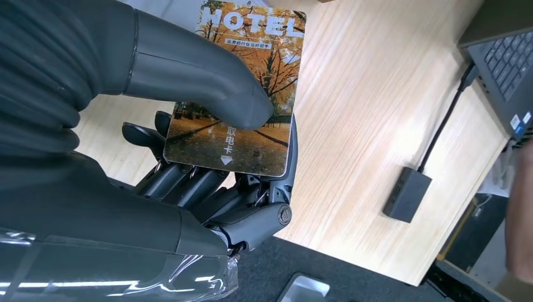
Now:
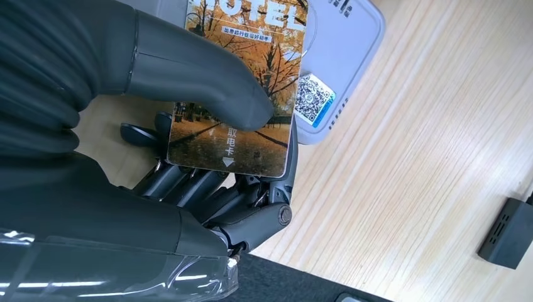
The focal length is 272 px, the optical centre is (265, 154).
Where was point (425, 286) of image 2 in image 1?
[341, 238]
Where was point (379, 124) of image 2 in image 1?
[299, 105]
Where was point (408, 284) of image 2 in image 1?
[327, 236]
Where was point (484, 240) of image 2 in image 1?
[387, 200]
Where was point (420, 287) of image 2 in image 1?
[337, 238]
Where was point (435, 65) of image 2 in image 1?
[342, 59]
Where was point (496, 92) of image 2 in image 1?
[391, 82]
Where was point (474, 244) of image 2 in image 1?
[380, 204]
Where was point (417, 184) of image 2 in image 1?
[332, 154]
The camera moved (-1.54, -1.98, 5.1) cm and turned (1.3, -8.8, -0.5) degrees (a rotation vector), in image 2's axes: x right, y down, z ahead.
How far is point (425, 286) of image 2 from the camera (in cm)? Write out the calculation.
In image 1: (341, 238)
Lens distortion: small
With the camera's turn undone = (341, 238) rotated by (-1.3, 8.8, 0.5) degrees = (388, 251)
Disparity in x = 388 - 425 = -37 px
Pixels from centre = 388 - 265 = 123 px
Depth = (focal length * move right - pixels from centre * move ahead) / disparity = (272 * (-1.54) - 123 * 5.1) / (-37) = (-418.88 - 627.3) / (-37) = -1046.18 / (-37) = 28.3 cm
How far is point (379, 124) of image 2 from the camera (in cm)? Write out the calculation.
In image 1: (299, 105)
Lens distortion: small
With the camera's turn undone = (299, 105) rotated by (-1.3, 8.8, 0.5) degrees = (343, 110)
Disparity in x = 343 - 379 = -36 px
Pixels from centre = 343 - 265 = 78 px
Depth = (focal length * move right - pixels from centre * move ahead) / disparity = (272 * (-1.54) - 78 * 5.1) / (-36) = (-418.88 - 397.8) / (-36) = -816.68 / (-36) = 22.7 cm
